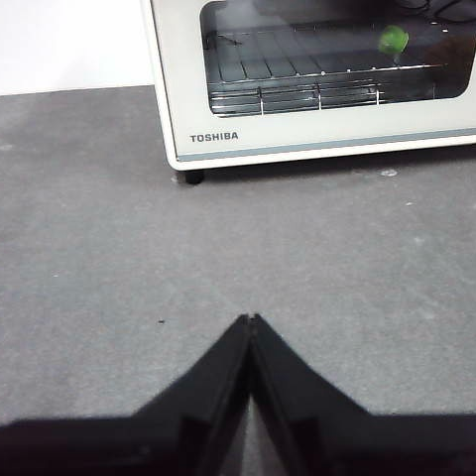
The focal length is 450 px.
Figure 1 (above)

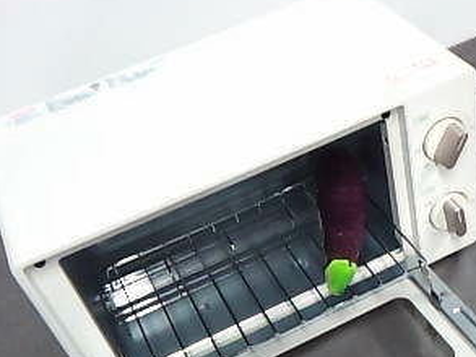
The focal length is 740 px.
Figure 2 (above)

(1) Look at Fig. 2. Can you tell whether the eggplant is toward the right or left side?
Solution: right
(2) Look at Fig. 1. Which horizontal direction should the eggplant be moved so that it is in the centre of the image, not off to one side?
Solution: left
